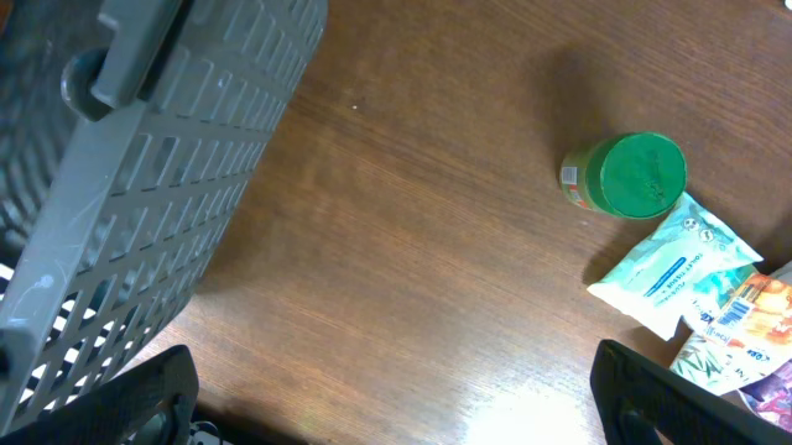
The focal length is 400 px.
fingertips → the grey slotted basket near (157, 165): 0.143 m.
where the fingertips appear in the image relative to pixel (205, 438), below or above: Above.
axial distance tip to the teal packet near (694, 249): 0.229 m.
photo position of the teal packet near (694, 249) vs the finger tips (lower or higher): Higher.
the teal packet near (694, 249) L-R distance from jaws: Right 0.257 m.
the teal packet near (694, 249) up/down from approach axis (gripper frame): Down 0.099 m.
